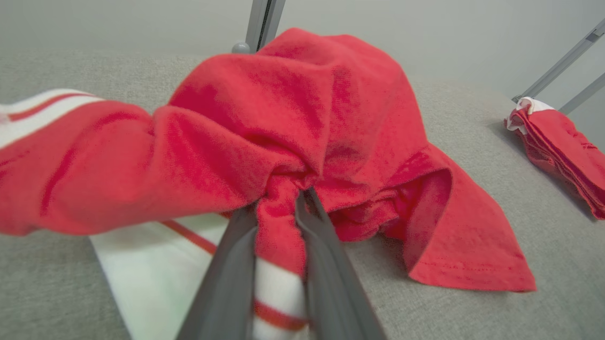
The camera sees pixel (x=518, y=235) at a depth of 22.2 centimeters.
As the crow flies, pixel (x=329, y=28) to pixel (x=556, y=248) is 54.0 centimeters.
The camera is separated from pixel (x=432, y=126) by 29.5 centimeters.
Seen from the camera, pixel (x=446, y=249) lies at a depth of 17.4 centimeters.
